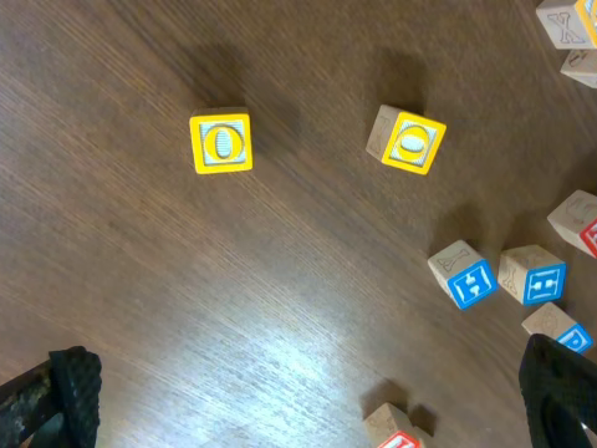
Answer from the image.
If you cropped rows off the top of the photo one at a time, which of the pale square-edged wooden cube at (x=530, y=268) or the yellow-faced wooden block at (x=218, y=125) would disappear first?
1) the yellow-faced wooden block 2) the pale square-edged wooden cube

1

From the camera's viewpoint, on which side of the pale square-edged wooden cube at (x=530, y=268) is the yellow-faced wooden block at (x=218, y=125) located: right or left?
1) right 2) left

2

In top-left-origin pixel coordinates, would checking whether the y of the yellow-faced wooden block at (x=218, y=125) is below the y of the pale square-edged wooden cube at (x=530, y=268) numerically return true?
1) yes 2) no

1

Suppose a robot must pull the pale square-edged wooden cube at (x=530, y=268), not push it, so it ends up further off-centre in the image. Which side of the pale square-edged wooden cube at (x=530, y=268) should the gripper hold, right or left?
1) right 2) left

1

